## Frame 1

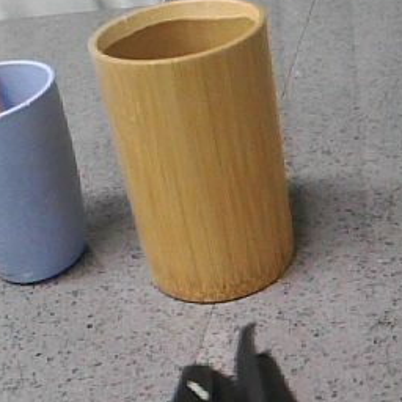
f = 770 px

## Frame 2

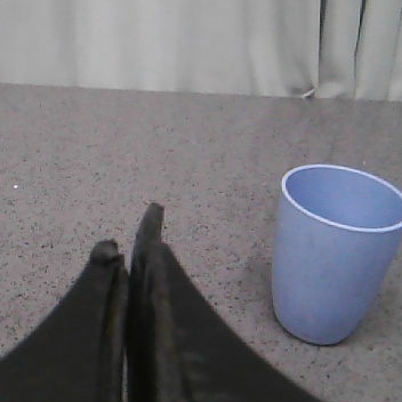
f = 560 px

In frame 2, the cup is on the right.
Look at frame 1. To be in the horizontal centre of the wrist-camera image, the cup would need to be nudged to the right.
